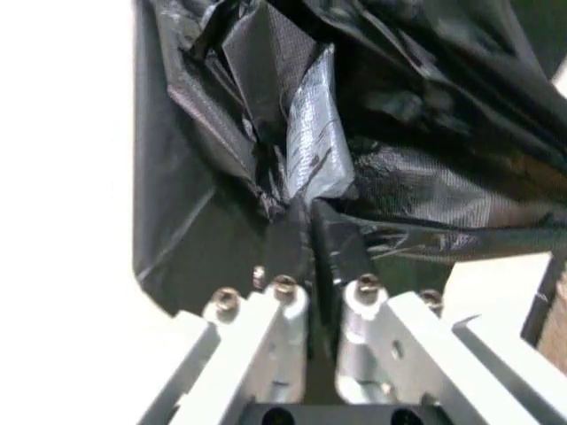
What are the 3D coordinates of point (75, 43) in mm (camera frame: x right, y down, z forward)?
(-147, -92, 202)

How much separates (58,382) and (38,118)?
0.149 metres

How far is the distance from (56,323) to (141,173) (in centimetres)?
11.6

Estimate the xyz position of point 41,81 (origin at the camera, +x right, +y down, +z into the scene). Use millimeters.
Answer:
(-166, -70, 195)

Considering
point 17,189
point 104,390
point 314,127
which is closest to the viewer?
point 314,127

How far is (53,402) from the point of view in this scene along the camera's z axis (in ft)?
0.715

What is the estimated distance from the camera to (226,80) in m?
0.160

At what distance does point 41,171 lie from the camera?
0.200 m

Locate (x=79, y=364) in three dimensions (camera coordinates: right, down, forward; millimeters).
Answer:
(-160, 88, 223)

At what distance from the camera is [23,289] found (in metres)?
0.203

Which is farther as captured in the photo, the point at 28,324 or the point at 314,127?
the point at 28,324

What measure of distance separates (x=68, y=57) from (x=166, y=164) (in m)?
0.097

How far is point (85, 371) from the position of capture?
0.226m

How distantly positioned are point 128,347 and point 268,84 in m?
0.202

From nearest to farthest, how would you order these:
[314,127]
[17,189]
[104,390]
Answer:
[314,127] → [17,189] → [104,390]

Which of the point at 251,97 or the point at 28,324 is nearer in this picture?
the point at 251,97

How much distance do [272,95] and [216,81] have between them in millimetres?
32

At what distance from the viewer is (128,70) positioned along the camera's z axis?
0.219 m

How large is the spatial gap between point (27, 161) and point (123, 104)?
0.228ft

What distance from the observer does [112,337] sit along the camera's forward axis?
0.763ft

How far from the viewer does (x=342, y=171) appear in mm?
127

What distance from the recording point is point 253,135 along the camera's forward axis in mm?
161
